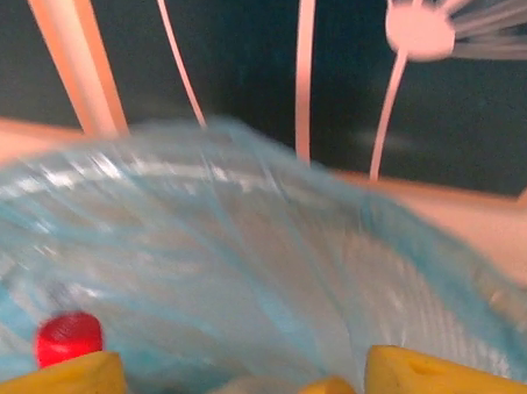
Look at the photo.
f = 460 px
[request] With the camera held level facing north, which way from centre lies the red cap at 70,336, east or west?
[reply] west
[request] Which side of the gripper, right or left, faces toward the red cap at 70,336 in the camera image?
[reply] left
